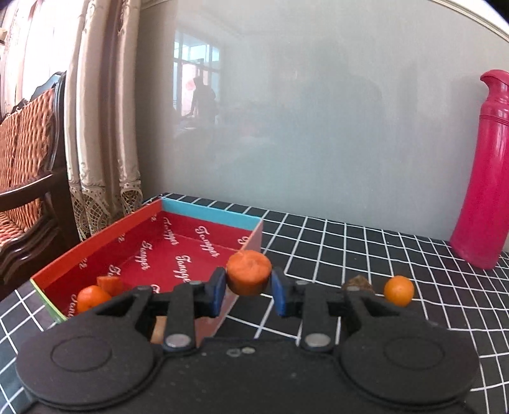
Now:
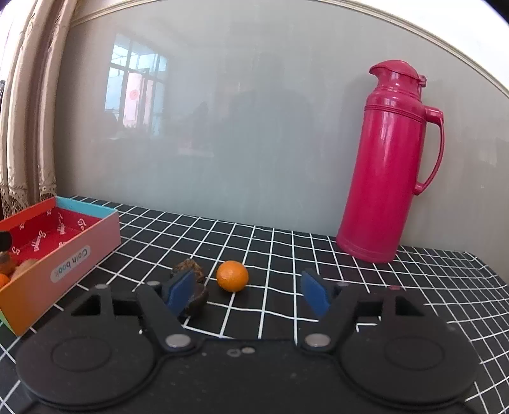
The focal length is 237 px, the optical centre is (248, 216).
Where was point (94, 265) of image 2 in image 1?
hidden
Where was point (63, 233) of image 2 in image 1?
[175, 243]
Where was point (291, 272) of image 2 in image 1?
[432, 281]
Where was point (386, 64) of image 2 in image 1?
[495, 74]
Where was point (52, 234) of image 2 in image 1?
[161, 245]
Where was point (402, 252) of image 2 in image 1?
[498, 257]
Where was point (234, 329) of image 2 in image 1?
hidden
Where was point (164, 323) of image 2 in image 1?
on the gripper
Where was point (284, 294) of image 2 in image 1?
[435, 305]
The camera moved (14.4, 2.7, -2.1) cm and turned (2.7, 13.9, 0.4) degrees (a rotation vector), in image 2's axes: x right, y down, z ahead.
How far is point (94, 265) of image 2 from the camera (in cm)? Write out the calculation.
Match in image 1: hidden, so can't triangulate
Estimated depth ≈ 27.8 cm
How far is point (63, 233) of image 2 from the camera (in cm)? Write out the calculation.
Match in image 1: (175, 243)
Lens distortion: too large to triangulate
Estimated depth ≈ 33.4 cm
